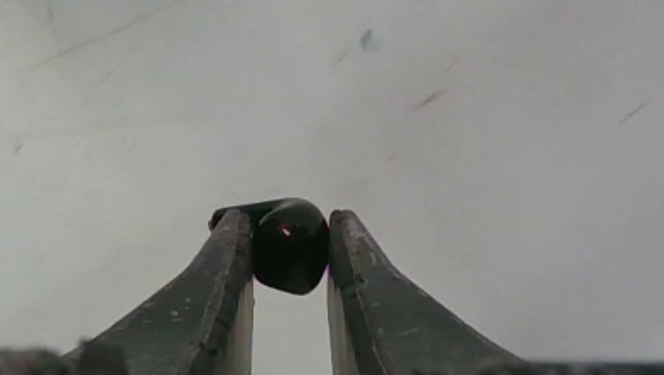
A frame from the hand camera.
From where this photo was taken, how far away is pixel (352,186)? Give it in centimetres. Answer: 38.7 centimetres
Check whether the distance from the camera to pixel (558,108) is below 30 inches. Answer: Yep
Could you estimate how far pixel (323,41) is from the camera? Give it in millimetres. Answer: 375 millimetres
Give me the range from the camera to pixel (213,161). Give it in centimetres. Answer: 35.9 centimetres
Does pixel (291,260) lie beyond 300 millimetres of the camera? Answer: Nope
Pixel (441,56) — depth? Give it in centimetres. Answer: 40.0 centimetres
